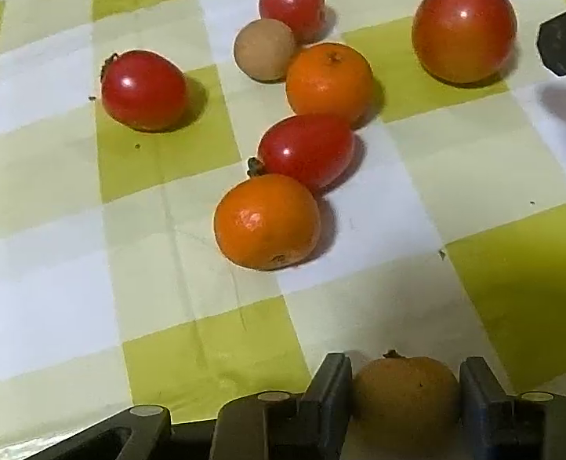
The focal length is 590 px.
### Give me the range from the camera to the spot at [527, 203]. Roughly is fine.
195 millimeters.

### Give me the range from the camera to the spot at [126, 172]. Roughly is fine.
221 millimeters.

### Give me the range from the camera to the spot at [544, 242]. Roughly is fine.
186 millimeters.

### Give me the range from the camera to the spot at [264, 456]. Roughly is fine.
86 millimeters.

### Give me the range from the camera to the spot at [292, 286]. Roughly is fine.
190 millimeters.

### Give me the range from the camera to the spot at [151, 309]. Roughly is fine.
190 millimeters.

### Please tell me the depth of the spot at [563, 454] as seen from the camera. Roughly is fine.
76 millimeters.

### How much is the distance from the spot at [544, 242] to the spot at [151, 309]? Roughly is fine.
135 millimeters.

